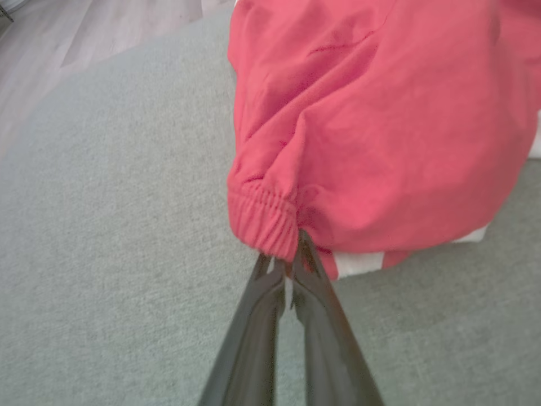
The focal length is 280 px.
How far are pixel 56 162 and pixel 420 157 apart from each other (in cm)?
28.2

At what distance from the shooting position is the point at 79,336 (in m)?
0.153

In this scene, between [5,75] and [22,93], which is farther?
[5,75]

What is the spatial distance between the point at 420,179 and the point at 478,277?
0.190ft

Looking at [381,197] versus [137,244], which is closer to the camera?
[381,197]

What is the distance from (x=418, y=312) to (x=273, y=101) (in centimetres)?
12.1

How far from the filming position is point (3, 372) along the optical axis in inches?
6.19

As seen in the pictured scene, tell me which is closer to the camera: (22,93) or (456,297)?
(456,297)

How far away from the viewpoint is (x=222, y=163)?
182mm

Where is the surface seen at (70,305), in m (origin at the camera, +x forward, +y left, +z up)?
(0.164, 0.119, -0.061)

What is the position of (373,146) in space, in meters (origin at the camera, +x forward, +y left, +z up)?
(0.109, -0.041, 0.023)

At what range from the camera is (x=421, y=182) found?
10.2 centimetres

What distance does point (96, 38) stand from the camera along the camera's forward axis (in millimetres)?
1425

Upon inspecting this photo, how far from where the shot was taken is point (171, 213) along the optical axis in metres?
0.174

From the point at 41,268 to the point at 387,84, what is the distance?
0.234 metres

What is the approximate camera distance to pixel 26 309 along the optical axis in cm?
17.4

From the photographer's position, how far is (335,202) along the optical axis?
4.22 inches

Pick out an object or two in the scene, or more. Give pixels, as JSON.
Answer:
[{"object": "waistband", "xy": [262, 217]}]
